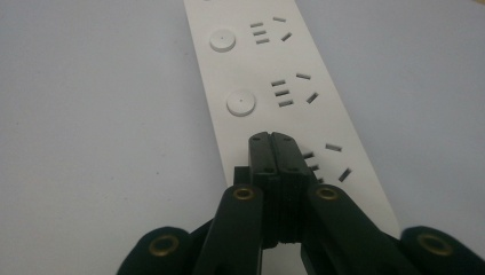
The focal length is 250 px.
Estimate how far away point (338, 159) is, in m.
0.115
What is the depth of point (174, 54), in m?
0.180
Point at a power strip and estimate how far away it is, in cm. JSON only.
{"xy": [271, 94], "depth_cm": 12.9}
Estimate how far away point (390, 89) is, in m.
0.166
